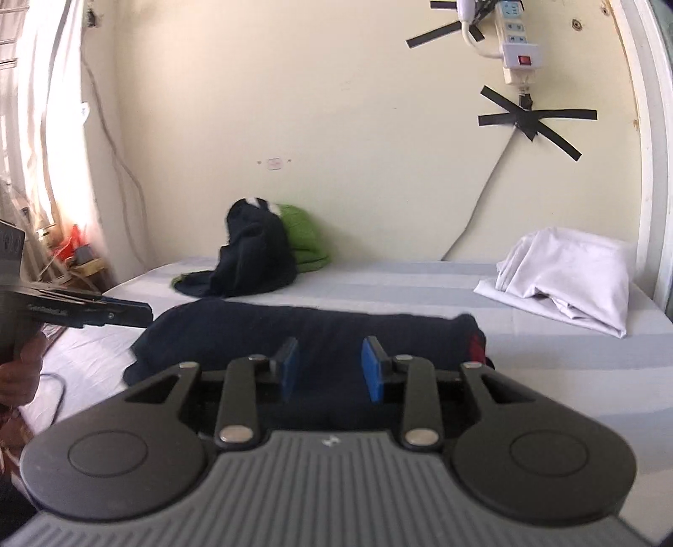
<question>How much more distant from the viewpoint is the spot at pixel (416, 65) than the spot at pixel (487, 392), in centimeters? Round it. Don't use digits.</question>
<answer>Thirty-three centimetres.</answer>
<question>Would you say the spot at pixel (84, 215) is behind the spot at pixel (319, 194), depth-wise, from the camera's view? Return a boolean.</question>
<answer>True</answer>
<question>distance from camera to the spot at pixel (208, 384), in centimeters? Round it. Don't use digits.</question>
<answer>Eight centimetres.</answer>
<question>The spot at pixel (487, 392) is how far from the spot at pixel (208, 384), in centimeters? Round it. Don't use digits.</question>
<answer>Seven centimetres.</answer>
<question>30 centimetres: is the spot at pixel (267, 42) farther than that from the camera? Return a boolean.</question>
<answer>True</answer>
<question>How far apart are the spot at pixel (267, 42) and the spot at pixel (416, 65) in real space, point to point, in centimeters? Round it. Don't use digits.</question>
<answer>Twenty-eight centimetres.</answer>
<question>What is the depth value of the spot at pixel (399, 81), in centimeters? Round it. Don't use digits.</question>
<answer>Forty-two centimetres.</answer>
